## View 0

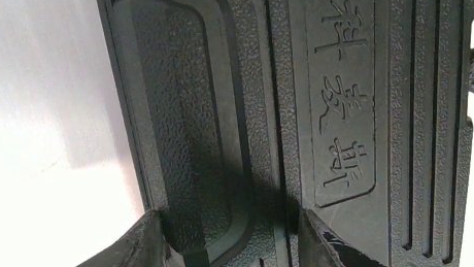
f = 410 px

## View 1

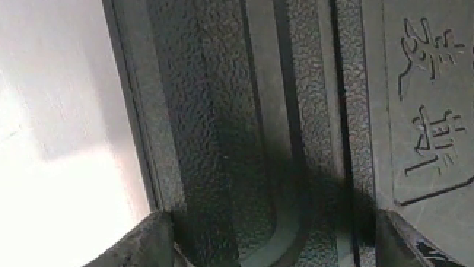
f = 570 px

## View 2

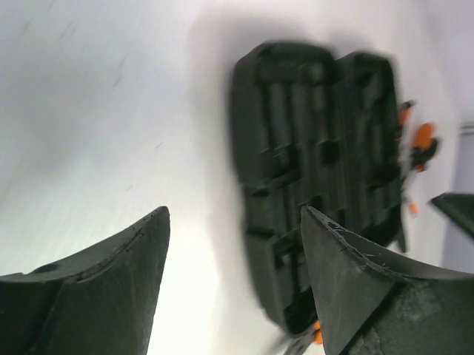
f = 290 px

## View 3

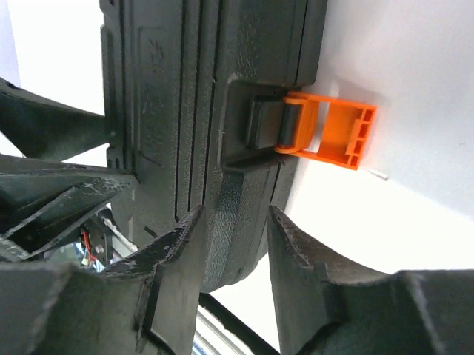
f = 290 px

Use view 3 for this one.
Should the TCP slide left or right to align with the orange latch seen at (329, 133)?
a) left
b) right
b
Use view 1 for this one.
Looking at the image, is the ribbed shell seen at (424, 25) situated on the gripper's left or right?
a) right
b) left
a
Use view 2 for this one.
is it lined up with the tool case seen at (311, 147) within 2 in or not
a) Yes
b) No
b
